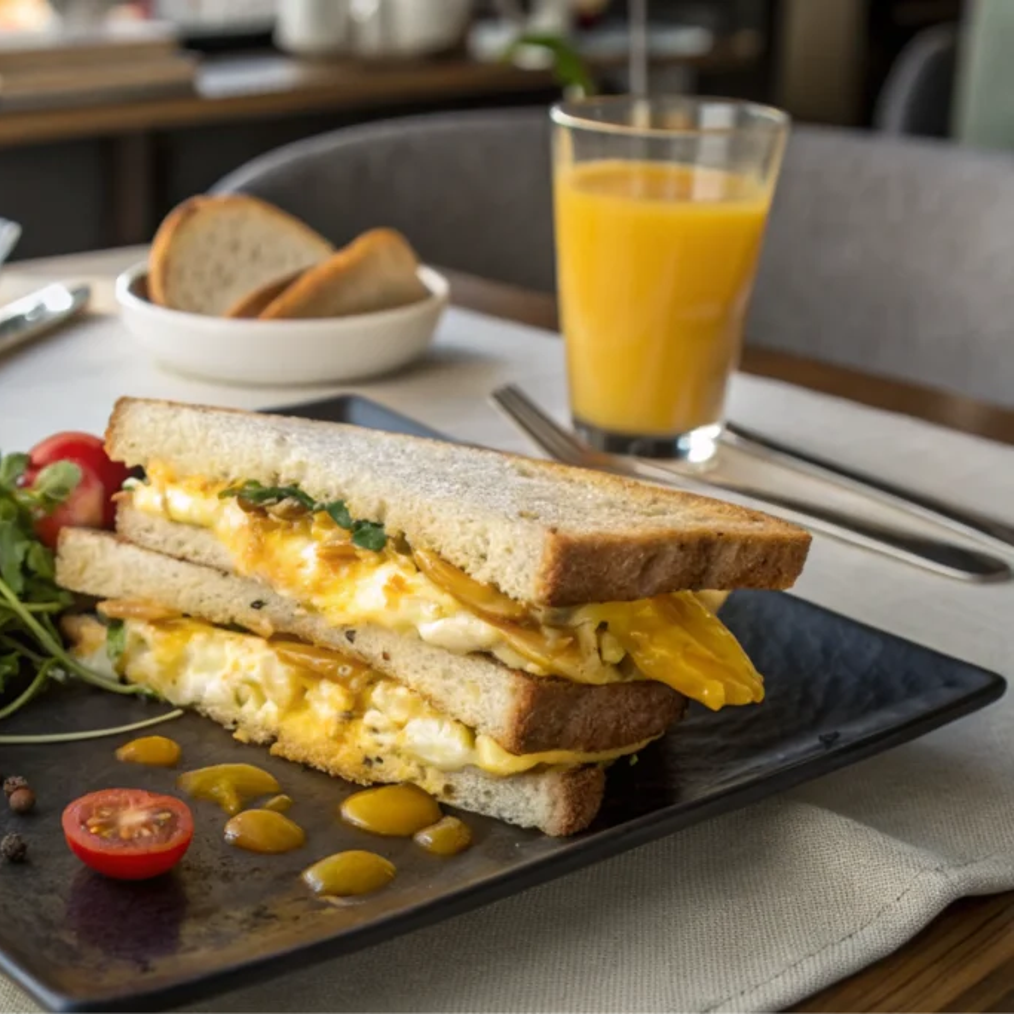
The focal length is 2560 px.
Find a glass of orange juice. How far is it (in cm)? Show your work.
Pixel: (656, 260)
Edges: (642, 455), (673, 97)
Span in pixels = √((673 − 642)² + (455 − 97)²) = 359 px
Actual span ≈ 11.8 cm
Depth = focal length × actual span ÷ span in pixels = 2560 × 11.8 ÷ 359 = 84.1 cm
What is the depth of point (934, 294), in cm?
108.1
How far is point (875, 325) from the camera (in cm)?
111.6
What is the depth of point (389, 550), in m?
0.63
